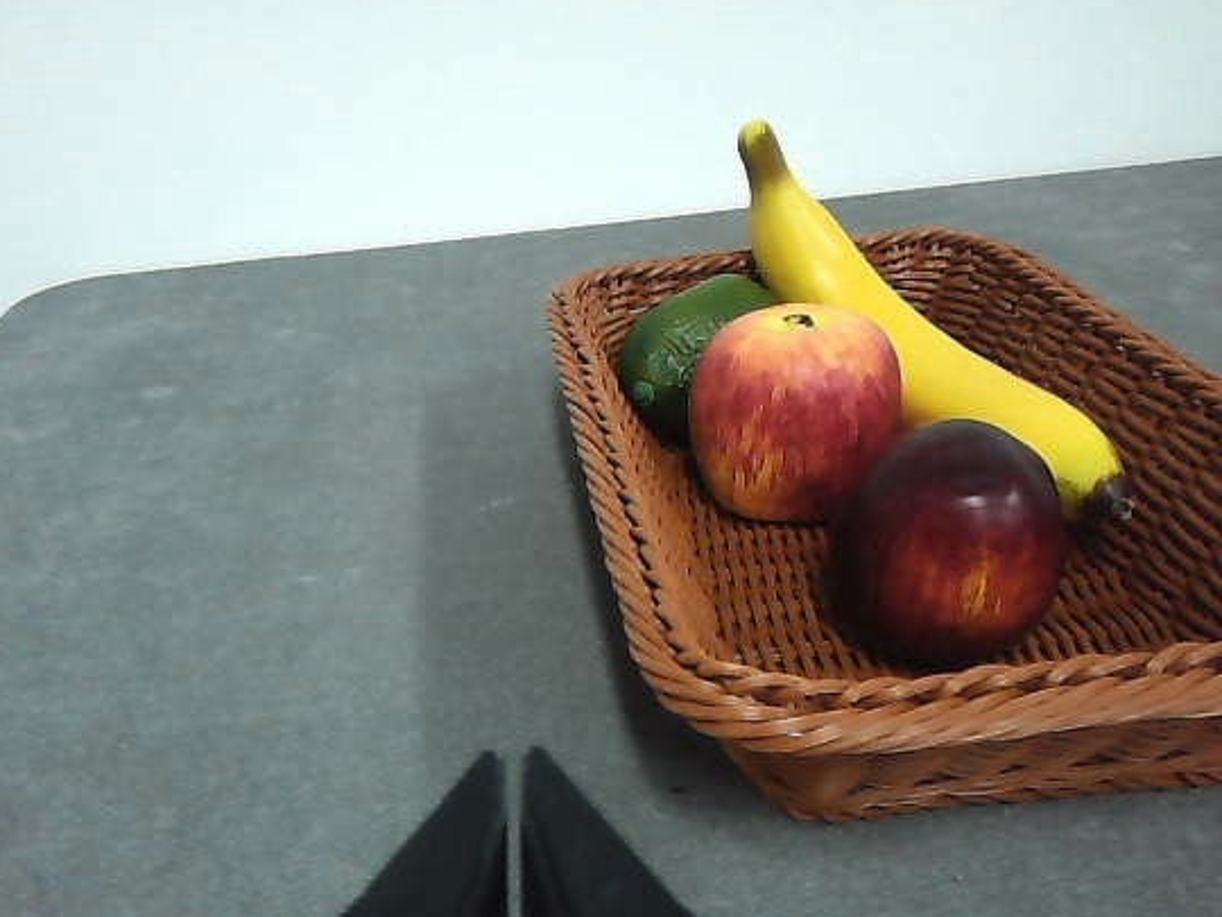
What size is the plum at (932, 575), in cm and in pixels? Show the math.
True span ≈ 6.8 cm
Edges: (881, 653), (1020, 444)
Span in the image = √((1020 − 881)² + (653 − 444)²) = 251 px
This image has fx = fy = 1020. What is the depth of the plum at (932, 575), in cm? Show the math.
Distance = focal length × true span / span in the image = 1020 × 6.8 / 251 = 27.6 cm
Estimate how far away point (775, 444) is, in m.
0.33
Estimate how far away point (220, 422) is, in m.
0.49
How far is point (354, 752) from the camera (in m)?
0.30
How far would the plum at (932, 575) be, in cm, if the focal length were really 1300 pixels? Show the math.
Distance = focal length × true span / span in the image = 1300 × 6.8 / 251 = 35.2 cm
